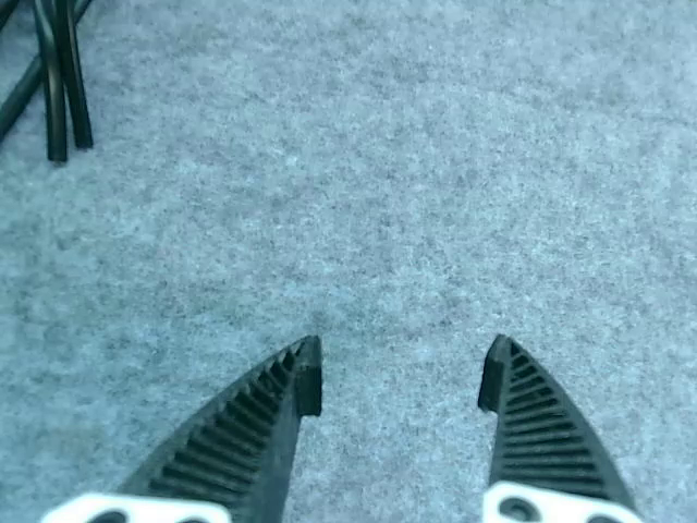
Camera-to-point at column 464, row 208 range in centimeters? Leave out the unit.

17.5

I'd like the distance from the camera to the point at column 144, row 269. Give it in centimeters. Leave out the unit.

14.7

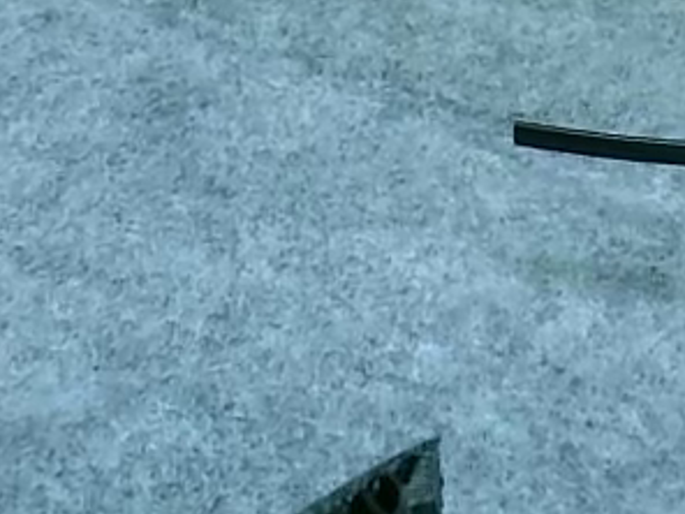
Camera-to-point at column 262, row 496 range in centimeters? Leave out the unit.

20.7

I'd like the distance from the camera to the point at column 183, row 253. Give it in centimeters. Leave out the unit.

24.7

